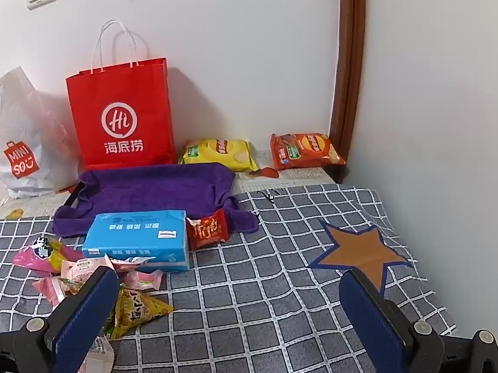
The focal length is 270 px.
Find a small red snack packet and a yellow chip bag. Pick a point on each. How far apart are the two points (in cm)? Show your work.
Small red snack packet: at (209, 230), depth ≈ 41.6 cm
Yellow chip bag: at (233, 154), depth ≈ 65.4 cm
Difference across the image ≈ 16.1 cm
Depth difference = 65.4 - 41.6 = 23.8 cm
Total distance = sqrt(difference across the image^2 + depth difference^2) = sqrt(16.1^2 + 23.8^2) = 28.7 cm
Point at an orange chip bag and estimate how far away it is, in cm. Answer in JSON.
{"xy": [291, 150], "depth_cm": 67.4}
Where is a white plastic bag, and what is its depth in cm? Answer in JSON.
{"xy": [28, 148], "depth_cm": 48.6}
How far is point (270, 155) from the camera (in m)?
0.736
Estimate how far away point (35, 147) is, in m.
0.491
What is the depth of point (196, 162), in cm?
62.2
